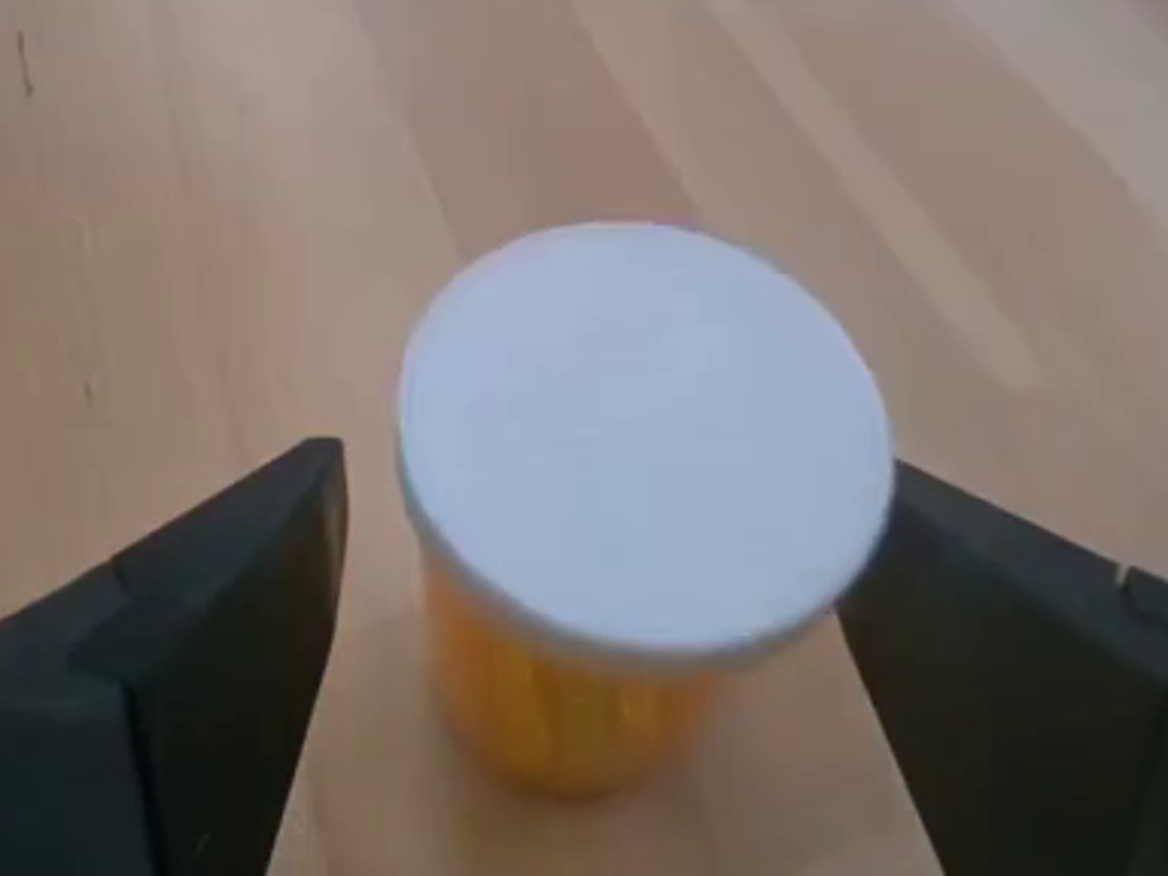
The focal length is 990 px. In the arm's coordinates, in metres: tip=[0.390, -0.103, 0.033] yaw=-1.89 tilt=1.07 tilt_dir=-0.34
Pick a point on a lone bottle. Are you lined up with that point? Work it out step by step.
Lone bottle: pixel (640, 463)
Where the gripper would land if lowered straight down: (593, 497)
Error right in the image ≈ 0.000 m
Error up in the image ≈ -0.013 m, after correcting for the viewing angle (in raw pixels, the point is above the landing spot)
Image right, in the arm's axes = (cos(yaw), sin(yaw)) = (cos(-1.89), sin(-1.89)) = (-0.314, -0.949)
Image up, in the arm's axes = (-sin(yaw), cos(yaw)) = (0.949, -0.314)
Move = error right · image right + error up · image up = 0.000 · (-0.314, -0.949) + (-0.013) · (0.949, -0.314) = (-0.012, 0.004) m
Target = tip + move = (0.390, -0.103) + (-0.012, 0.004) = (0.378, -0.099) m
Length of the move = √((-0.012)² + 0.004²) = 0.013 m
Lined up (within 0.02 m)? 0.013 < 0.02, so yes
